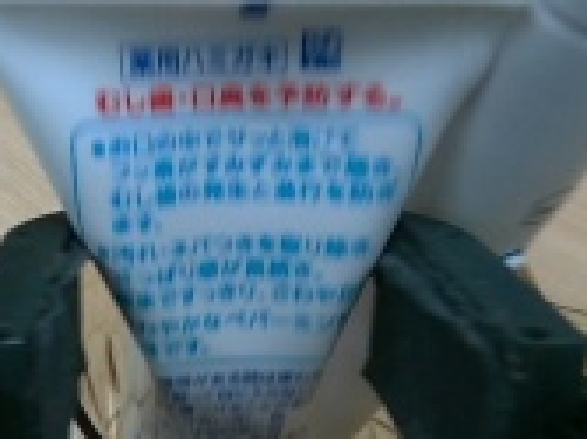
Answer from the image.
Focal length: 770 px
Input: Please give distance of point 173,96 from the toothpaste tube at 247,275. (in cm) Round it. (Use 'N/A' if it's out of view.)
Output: 2
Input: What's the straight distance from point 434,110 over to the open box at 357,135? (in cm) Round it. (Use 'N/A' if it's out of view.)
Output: N/A
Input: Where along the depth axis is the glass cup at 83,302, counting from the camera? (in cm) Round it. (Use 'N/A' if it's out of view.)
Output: N/A
